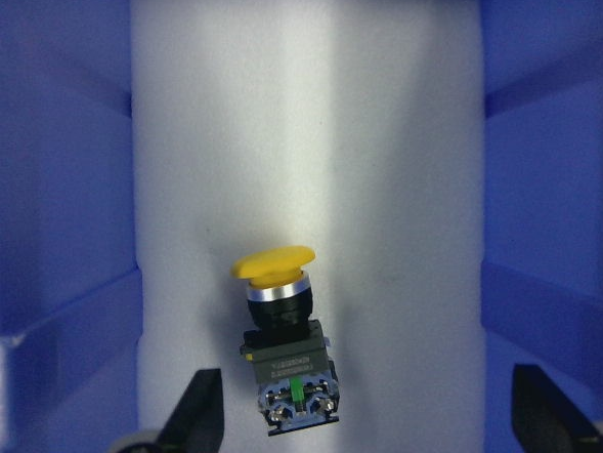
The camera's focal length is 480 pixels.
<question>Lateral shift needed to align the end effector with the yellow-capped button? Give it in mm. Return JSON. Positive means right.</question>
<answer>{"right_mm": -37}</answer>
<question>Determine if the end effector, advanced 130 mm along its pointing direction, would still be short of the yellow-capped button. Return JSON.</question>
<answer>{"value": false}</answer>
